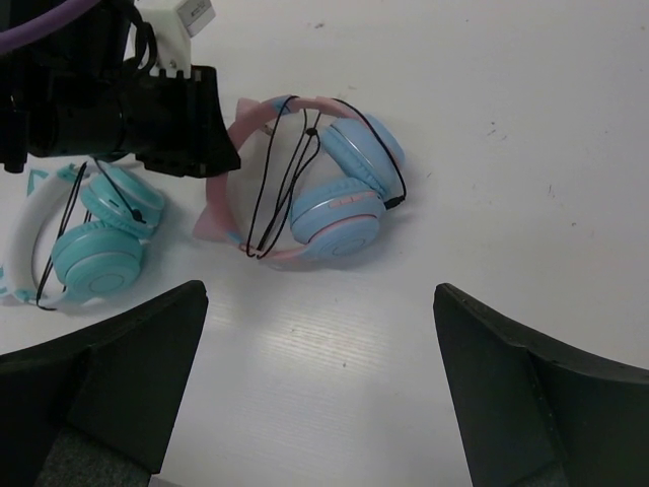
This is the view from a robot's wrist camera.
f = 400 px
Comparing the pink cat ear seen at x=244, y=106 with the pink headband, the fingertips are nearer to the pink headband.
The side of the gripper that the headphones seen at x=95, y=261 is on is the left.
